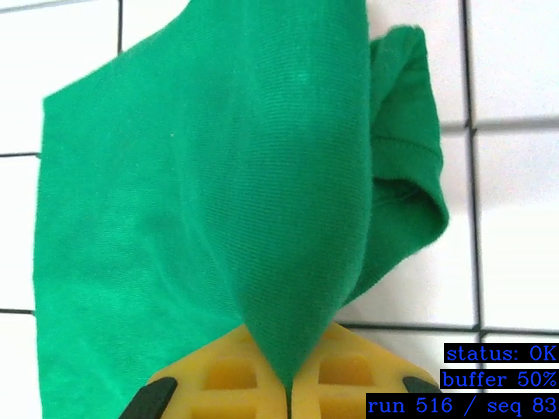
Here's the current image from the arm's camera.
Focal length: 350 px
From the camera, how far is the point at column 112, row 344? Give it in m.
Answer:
0.180 m
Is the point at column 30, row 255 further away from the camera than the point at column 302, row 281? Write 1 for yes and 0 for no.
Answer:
1
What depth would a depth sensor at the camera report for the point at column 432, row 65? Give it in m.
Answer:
0.177 m
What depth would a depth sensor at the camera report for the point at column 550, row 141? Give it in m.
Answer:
0.164 m
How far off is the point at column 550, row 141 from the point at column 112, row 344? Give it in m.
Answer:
0.243 m
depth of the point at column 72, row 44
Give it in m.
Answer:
0.220 m
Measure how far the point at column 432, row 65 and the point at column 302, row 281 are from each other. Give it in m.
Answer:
0.155 m
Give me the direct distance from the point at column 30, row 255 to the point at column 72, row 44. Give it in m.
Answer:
0.138 m
